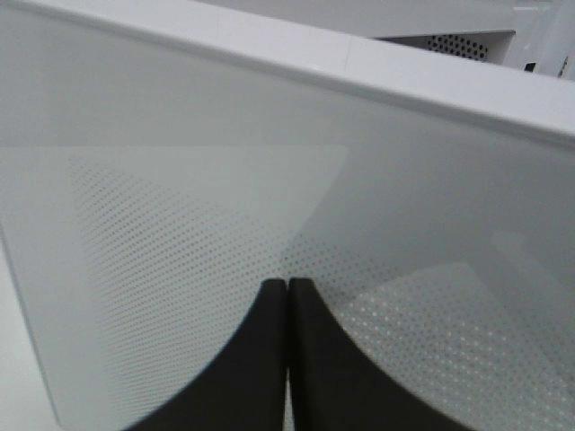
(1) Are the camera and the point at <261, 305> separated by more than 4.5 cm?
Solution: Yes
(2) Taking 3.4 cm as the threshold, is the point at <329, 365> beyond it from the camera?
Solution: Yes
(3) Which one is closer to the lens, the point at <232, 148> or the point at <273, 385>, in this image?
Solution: The point at <273, 385> is closer to the camera.
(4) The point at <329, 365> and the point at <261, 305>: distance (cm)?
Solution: Around 2.6 cm, point to point.
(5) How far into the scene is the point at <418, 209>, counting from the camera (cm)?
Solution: It's roughly 9.8 cm from the lens.
